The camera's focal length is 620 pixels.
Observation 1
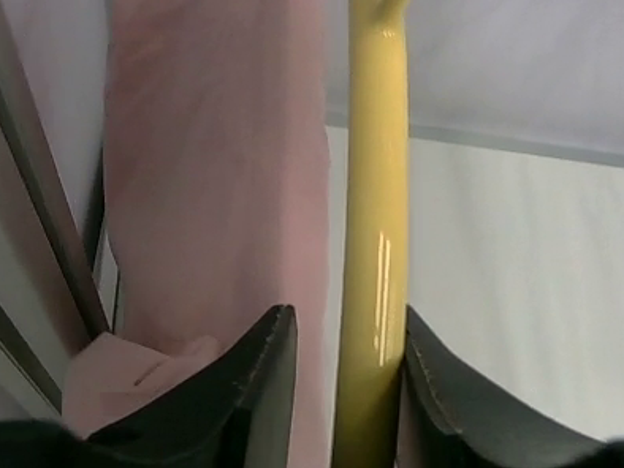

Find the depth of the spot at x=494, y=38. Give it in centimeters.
Around 58.0 cm.
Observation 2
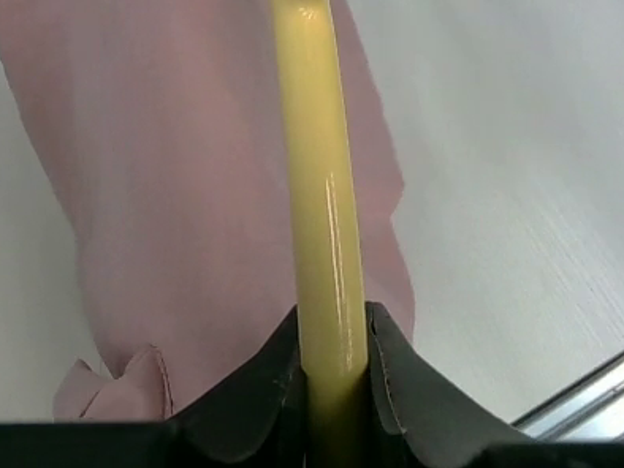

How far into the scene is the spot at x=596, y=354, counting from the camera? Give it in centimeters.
Somewhere near 42.5 cm.
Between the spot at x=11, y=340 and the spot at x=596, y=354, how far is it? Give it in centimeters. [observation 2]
Straight line: 40.8 cm.
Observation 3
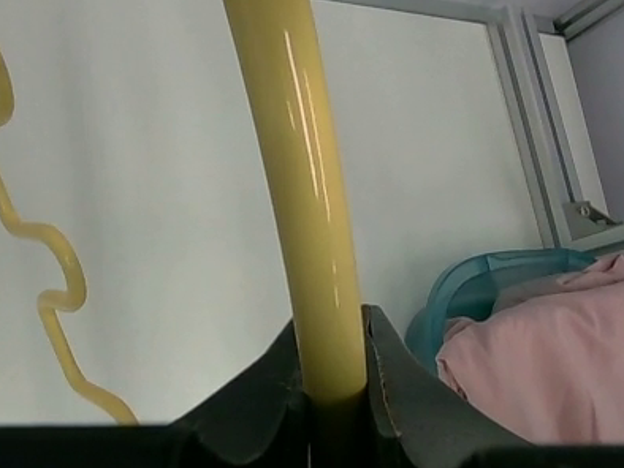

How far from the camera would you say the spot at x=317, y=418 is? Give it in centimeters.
I'd estimate 10.3 cm.
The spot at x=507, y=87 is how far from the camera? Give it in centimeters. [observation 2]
Roughly 46.0 cm from the viewpoint.
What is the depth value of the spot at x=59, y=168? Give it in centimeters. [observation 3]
It's roughly 47.3 cm from the lens.
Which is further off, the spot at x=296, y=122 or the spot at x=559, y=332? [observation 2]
The spot at x=559, y=332 sits farther back.
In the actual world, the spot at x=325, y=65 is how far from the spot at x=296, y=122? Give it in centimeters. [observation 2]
Roughly 1.1 cm in a straight line.
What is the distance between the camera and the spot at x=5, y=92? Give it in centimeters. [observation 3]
Roughly 46.9 cm.
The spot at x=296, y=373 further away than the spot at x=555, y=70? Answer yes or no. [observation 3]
No
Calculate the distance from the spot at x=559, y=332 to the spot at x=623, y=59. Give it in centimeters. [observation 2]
Roughly 21.6 cm.
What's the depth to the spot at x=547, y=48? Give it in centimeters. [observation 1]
58.9 cm from the camera.
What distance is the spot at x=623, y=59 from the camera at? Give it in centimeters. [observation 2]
Maybe 46.3 cm.
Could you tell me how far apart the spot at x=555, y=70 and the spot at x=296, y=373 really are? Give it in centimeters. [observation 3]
roughly 76.0 cm
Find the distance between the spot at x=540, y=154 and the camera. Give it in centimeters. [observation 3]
66.9 cm.
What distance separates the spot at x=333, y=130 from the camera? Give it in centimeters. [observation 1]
About 65.5 cm from the camera.
